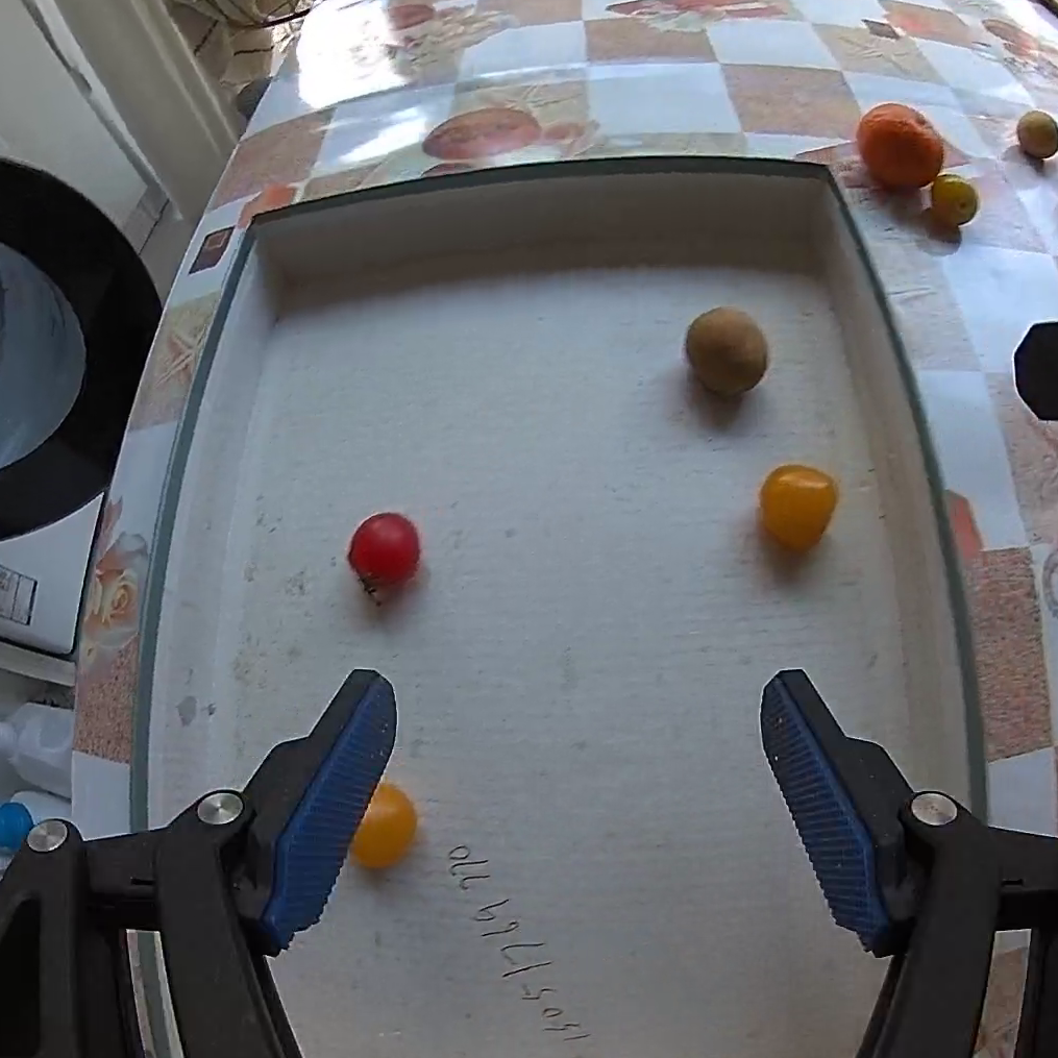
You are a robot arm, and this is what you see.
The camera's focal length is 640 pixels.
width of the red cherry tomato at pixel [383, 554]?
1.9 centimeters.
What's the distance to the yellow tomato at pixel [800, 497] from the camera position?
15.8 centimeters.
